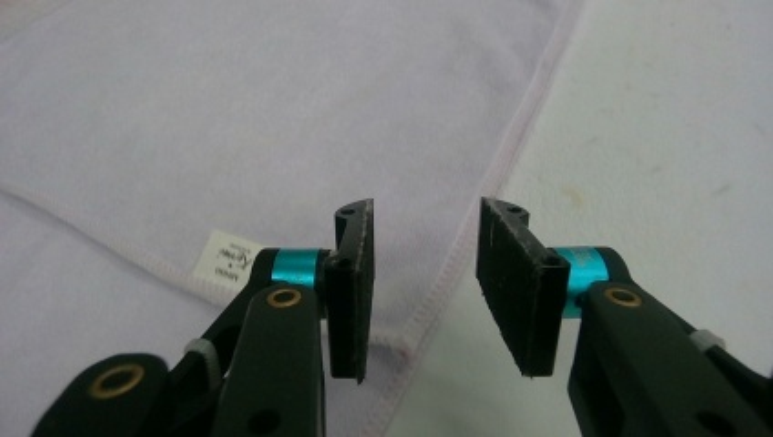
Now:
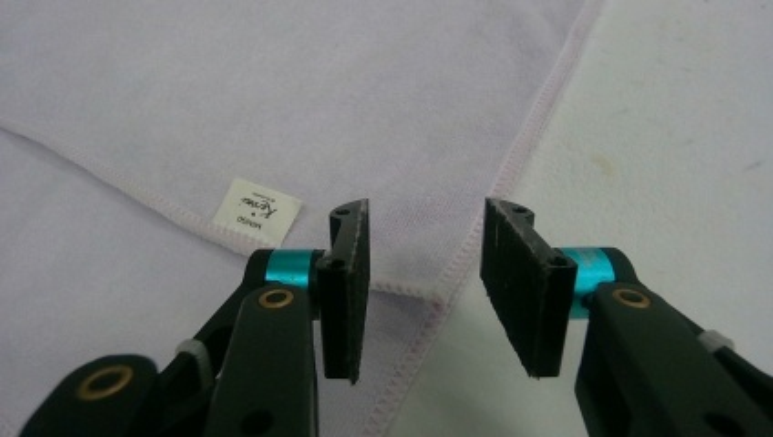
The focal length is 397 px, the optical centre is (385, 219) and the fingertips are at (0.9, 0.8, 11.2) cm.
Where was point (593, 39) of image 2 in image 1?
[562, 68]
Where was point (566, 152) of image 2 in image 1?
[536, 185]
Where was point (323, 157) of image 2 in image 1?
[299, 204]
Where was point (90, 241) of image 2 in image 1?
[77, 298]
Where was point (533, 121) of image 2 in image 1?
[502, 156]
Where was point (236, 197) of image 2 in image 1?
[214, 249]
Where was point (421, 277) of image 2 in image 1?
[391, 323]
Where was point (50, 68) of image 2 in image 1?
[43, 127]
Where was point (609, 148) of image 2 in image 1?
[579, 179]
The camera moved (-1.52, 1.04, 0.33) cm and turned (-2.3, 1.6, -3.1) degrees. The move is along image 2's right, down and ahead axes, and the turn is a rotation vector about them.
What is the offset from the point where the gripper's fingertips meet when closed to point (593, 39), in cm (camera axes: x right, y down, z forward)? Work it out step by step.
Same point in image 1: (562, 68)
Lens distortion: small
Corrected for the turn = (562, 68) rotated by (2.3, -1.6, 3.1) degrees = (560, 61)
Parallax in x = 560 − 593 = -33 px
Pixels from centre = 560 − 385 = 175 px
Depth = (focal length × move right − pixels from centre × move ahead) ÷ parallax = (397 × (-1.52) − 175 × 0.33) ÷ (-33) = (-603.44 − 57.75) ÷ (-33) = -661.19 ÷ (-33) = 20.0 cm
Right of the camera ≈ 10.6 cm
Down from the camera ≈ -9.2 cm
From the fingertips = (right, down, depth) − fingertips = (10.6, -9.2, 20.0) − (0.9, 0.8, 11.2) = (9.7, -10.0, 8.8) cm
Would closing now pinch that exact spot? no
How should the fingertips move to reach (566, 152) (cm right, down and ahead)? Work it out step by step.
Same point in image 1: (536, 185)
Lens distortion: small
Corrected for the turn = (536, 185) rotated by (2.3, -1.6, 3.1) degrees = (526, 177)
Parallax in x = 526 − 566 = -40 px
Pixels from centre = 526 − 385 = 141 px
Depth = (focal length × move right − pixels from centre × move ahead) ÷ parallax = (397 × (-1.52) − 141 × 0.33) ÷ (-40) = (-603.44 − 46.53) ÷ (-40) = -649.97 ÷ (-40) = 16.2 cm
Right of the camera = (x − centre x) × depth ÷ focal length = (566 − 385) × 16.2 ÷ 397 = 7.4 cm
Down from the camera = (y − centre y) × depth ÷ focal length = (152 − 219) × 16.2 ÷ 397 = -2.7 cm
From the fingertips = (right, down, depth) − fingertips = (7.4, -2.7, 16.2) − (0.9, 0.8, 11.2) = (6.5, -3.5, 5.0) cm
Would closing now pinch that exact spot? no
